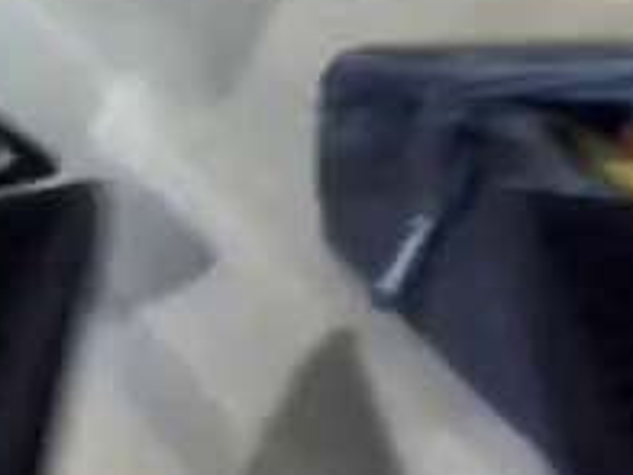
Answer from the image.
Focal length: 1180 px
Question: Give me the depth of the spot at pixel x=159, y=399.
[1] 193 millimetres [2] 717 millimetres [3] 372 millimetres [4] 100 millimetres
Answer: 3

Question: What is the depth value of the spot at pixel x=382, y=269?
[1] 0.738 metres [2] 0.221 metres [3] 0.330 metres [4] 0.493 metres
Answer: 3

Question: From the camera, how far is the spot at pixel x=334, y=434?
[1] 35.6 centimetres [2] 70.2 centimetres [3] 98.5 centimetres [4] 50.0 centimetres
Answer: 1

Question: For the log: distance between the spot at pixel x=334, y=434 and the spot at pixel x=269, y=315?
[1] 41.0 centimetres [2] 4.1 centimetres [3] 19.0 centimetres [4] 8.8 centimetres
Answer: 2

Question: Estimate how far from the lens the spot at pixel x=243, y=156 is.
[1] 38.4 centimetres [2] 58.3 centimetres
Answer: 1

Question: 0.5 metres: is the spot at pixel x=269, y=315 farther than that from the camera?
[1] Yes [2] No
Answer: 2

